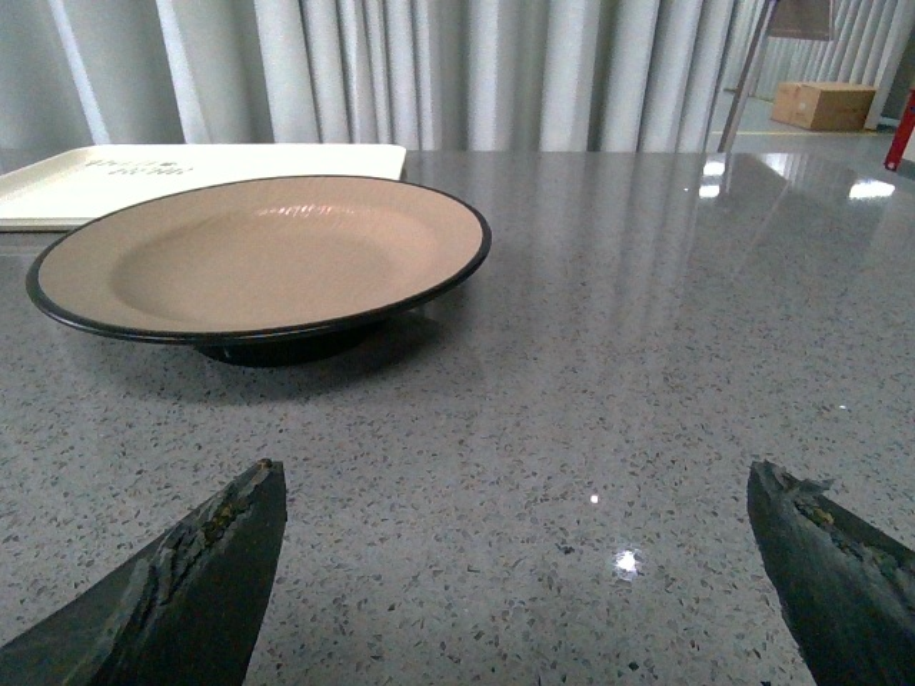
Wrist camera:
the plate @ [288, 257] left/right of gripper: left
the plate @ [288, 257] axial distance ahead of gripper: 25.6 cm
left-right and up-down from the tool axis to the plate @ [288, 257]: left by 11.4 cm, down by 5.7 cm
